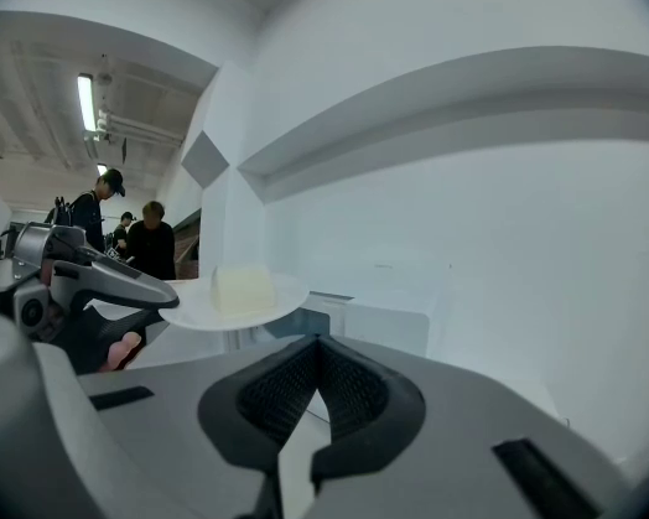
Operator: Tell me which of the point at [221, 219] and the point at [472, 233] is more distant from the lens. Use a full sentence.
Robot: Depth comparison of the point at [221, 219] and the point at [472, 233]: the farther is the point at [221, 219].
Operator: Please tell me the depth of the point at [339, 276] as seen from the camera. (Unit: cm) Use a full sentence.
Robot: From where the picture was taken, the point at [339, 276] is about 60.5 centimetres away.
Operator: From where this photo was taken, how far away is the point at [269, 297] in cm? Use a full sentence.
Robot: The camera is separated from the point at [269, 297] by 17.4 centimetres.
Operator: What depth does the camera see the point at [211, 340] at in cm? Use a full sentence.
Robot: The scene depth at the point at [211, 340] is 39.9 centimetres.
Operator: The point at [318, 91]: more than 95 centimetres from the lens or not?
Robot: no
Operator: Camera distance of the point at [171, 178] in cm? Use a full sentence.
Robot: The estimated depth of the point at [171, 178] from the camera is 247.8 centimetres.
